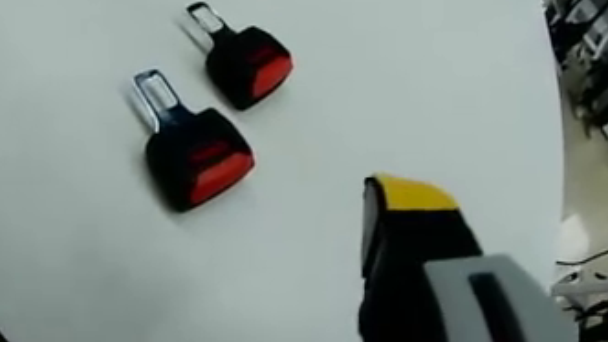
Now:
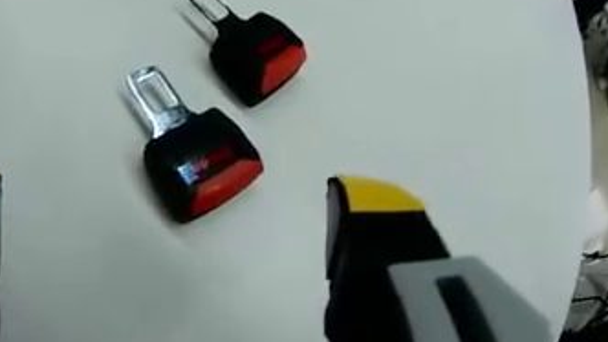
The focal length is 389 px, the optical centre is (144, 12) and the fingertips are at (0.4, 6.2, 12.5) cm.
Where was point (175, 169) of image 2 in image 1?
[174, 162]
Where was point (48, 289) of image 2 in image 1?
[50, 271]
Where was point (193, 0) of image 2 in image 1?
[191, 13]
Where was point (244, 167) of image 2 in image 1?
[237, 162]
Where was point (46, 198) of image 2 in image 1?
[49, 186]
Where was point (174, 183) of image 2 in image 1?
[173, 175]
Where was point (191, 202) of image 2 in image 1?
[189, 192]
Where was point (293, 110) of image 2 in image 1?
[281, 115]
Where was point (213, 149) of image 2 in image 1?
[209, 145]
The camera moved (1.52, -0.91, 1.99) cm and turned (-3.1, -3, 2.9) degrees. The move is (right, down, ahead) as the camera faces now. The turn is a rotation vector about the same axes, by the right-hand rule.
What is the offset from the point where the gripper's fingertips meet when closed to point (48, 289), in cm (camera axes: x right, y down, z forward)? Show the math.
Same point in image 1: (50, 271)
Lens distortion: too large to triangulate
Depth: about 14.6 cm
Right of the camera: about -4.6 cm
Down from the camera: about 13.2 cm
From the fingertips = (right, down, depth) - fingertips = (-4.6, 13.2, 14.6) - (0.4, 6.2, 12.5) = (-5.0, 7.0, 2.1) cm
Between the fingers? no
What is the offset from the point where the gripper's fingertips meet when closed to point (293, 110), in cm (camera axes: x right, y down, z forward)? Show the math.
Same point in image 1: (281, 115)
Lens distortion: significant, but it mostly cancels in the depth
Corrected for the turn = (281, 115) rotated by (3.1, 3, -2.9) degrees = (307, 87)
Parallax in y = 87 - 110 = -23 px
Pixels from centre = 87 - 12 = 75 px
Depth = (focal length * move down - pixels from centre * move ahead) / parallax = (389 * (-0.91) - 75 * 1.99) / (-23) = (-353.99 - 149.25) / (-23) = -503.24 / (-23) = 21.9 cm
Right of the camera: about 9.1 cm
Down from the camera: about 6.0 cm
From the fingertips = (right, down, depth) - fingertips = (9.1, 6.0, 21.9) - (0.4, 6.2, 12.5) = (8.7, -0.2, 9.4) cm
Between the fingers? no
